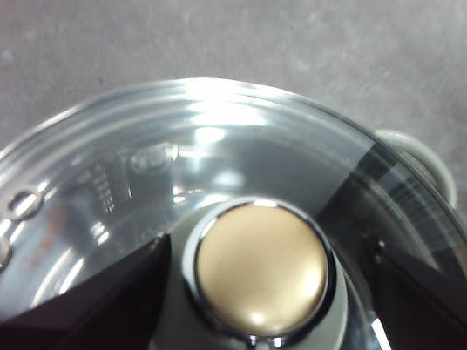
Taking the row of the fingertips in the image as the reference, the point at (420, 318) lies below it.
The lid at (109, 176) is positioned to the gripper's left.
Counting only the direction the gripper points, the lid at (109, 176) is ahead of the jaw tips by 6.5 centimetres.
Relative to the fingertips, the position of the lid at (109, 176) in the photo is higher.
